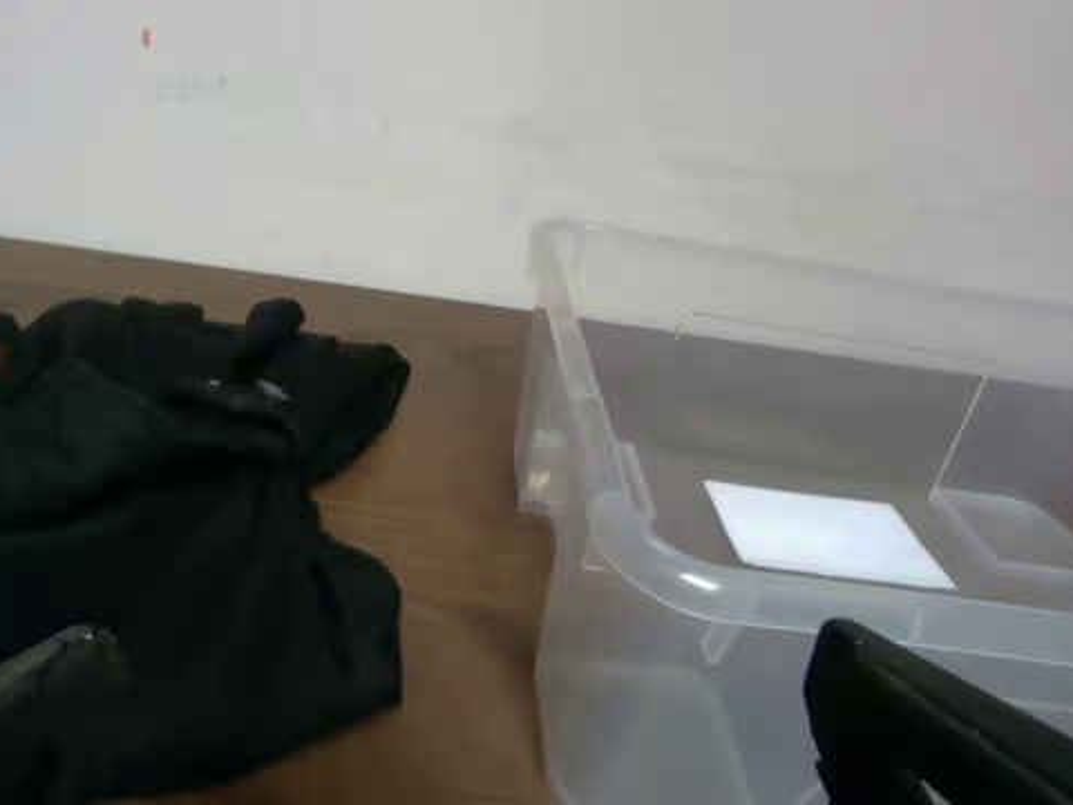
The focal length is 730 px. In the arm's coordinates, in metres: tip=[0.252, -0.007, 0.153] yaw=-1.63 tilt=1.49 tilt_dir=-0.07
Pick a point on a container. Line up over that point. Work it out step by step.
Container: at (881, 412)
Where the gripper would land: below the picture
Error right in the picture ≈ 0.289 m
Error up in the picture ≈ 0.317 m
Picture right, in the arm's axes = (cos(yaw), sin(yaw)) = (cos(-1.63), sin(-1.63)) = (-0.059, -0.998)
Picture up, in the arm's axes = (-sin(yaw), cos(yaw)) = (0.998, -0.059)
Move = error right × picture right + error up × picture up = 0.289 × (-0.059, -0.998) + 0.317 × (0.998, -0.059) = (0.299, -0.307) m
Target = tip + move = (0.252, -0.007) + (0.299, -0.307) = (0.551, -0.314) m
Length of the move = √(0.299² + (-0.307)²) = 0.429 m
Lined up before moving (within 0.02 m)? 0.429 ≥ 0.02, so no
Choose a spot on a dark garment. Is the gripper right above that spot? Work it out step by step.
Dark garment: at (92, 499)
Where the gripper would land: below the picture
Error right in the picture ≈ -0.113 m
Error up in the picture ≈ 0.147 m
Picture right, in the arm's axes = (cos(yaw), sin(yaw)) = (cos(-1.63), sin(-1.63)) = (-0.059, -0.998)
Picture up, in the arm's axes = (-sin(yaw), cos(yaw)) = (0.998, -0.059)
Move = error right × picture right + error up × picture up = -0.113 × (-0.059, -0.998) + 0.147 × (0.998, -0.059) = (0.153, 0.104) m
Target = tip + move = (0.252, -0.007) + (0.153, 0.104) = (0.405, 0.097) m
Length of the move = √(0.153² + 0.104²) = 0.185 m
Lined up (within 0.02 m)? 0.185 ≥ 0.02, so no
